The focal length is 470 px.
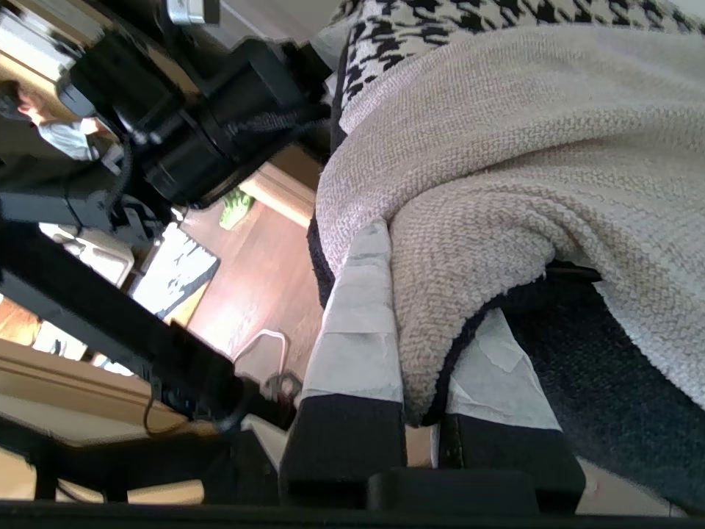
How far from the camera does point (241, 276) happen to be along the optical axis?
2.315m

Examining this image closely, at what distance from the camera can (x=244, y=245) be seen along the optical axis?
8.013ft

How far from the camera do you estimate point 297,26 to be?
1.843 ft

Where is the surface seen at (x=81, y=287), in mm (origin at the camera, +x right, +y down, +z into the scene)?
(-322, 28, 565)

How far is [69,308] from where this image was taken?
546 mm

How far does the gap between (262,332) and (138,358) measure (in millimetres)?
1347

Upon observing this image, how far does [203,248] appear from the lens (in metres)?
2.926

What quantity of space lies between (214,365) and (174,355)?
5.8cm

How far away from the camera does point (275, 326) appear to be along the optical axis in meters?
1.856

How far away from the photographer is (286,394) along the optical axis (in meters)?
0.735

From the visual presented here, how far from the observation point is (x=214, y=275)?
8.535ft

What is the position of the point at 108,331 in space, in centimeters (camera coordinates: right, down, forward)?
(-29.7, 8.2, 57.6)

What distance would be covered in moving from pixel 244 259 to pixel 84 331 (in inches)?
71.75

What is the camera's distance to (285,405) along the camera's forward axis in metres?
0.711

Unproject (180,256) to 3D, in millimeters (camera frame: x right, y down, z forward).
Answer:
(-1158, -51, 3197)

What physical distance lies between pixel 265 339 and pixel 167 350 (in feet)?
4.158

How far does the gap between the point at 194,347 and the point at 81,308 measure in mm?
155
